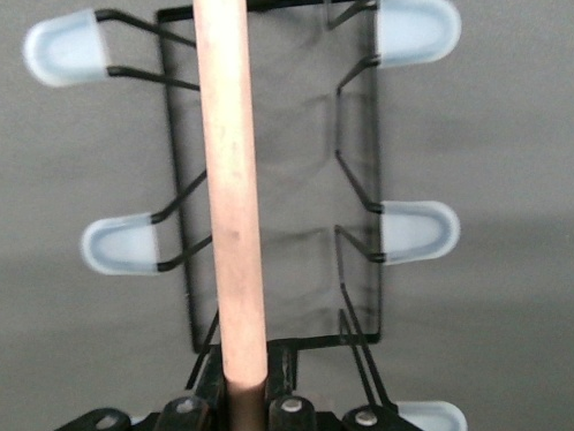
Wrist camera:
How far from the camera would you say the light wooden rod handle located at (231, 174) is in mm?
Roughly 120 millimeters.

Can you tell how far point (150, 315) is from the camera in mm?
Roughly 320 millimeters.

How far into the scene is point (99, 385), counting from the camera in mm?
Roughly 332 millimeters.

Point (210, 415) is how far from the camera in mm?
Roughly 118 millimeters.

distance camera point (375, 234)
(Unit: mm)
Roughly 305 millimeters.

